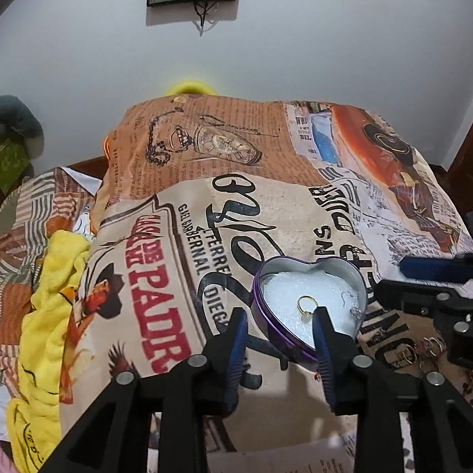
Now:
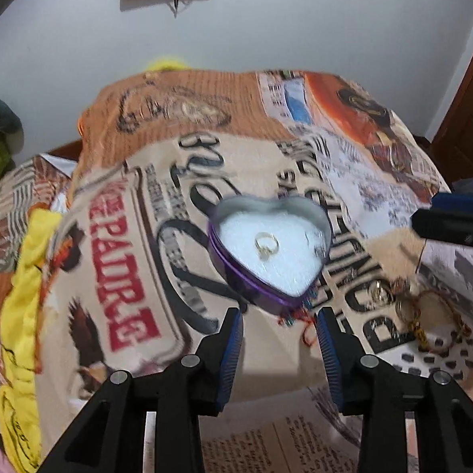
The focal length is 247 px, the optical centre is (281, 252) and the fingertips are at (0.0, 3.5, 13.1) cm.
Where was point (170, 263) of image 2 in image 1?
[214, 320]
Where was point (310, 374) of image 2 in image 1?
[341, 422]
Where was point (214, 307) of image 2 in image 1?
[257, 363]
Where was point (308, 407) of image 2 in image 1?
[340, 451]
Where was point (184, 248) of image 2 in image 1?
[226, 304]
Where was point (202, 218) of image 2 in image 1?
[244, 274]
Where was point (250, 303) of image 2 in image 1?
[290, 360]
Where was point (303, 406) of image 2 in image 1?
[335, 450]
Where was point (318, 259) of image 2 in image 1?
[352, 320]
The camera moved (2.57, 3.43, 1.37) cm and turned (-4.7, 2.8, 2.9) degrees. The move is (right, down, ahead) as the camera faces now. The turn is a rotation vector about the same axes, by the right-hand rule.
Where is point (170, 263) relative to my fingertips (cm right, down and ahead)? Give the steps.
Match in image 1: (214, 320)
Lens distortion: small
Corrected for the turn = (214, 320) rotated by (4.7, -2.8, -2.9) degrees = (205, 303)
Shift in y = 303 - 263 = 40 px
Pixels from centre = 303 - 252 = 51 px
Depth = (focal length * move down - pixels from centre * move ahead) / shift = (247 * 3.43 - 51 * 1.37) / 40 = (847.21 - 69.87) / 40 = 777.34 / 40 = 19.4 cm
Right of the camera ~ -9.4 cm
Down from the camera ~ 0.9 cm
From the fingertips = (right, down, depth) - fingertips = (-9.4, 0.9, 19.4) - (0.0, 3.5, 13.1) = (-9.4, -2.6, 6.3) cm
Would closing now pinch that exact spot? no
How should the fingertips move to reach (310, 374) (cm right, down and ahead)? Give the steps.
Match in image 1: (341, 422)
Lens distortion: too large to triangulate
Depth by eye ~ 15.3 cm
Right of the camera ~ 2.0 cm
Down from the camera ~ 8.3 cm
From the fingertips = (right, down, depth) - fingertips = (2.0, 8.3, 15.3) - (0.0, 3.5, 13.1) = (2.0, 4.8, 2.2) cm
Would closing now pinch that exact spot? no
